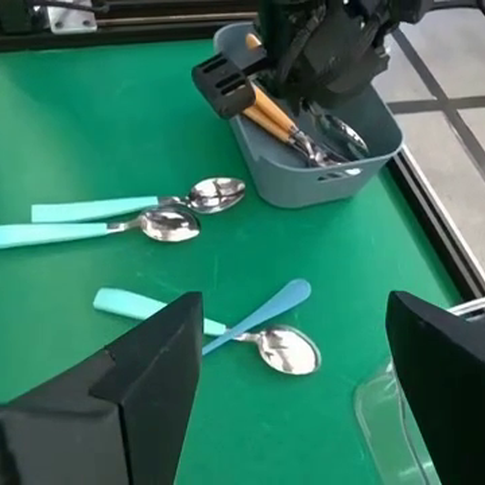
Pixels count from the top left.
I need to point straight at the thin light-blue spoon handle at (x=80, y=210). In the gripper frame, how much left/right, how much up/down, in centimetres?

It's 17.6 centimetres left and 5.8 centimetres down.

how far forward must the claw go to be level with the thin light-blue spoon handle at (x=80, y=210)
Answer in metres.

Around 0.278 metres to go.

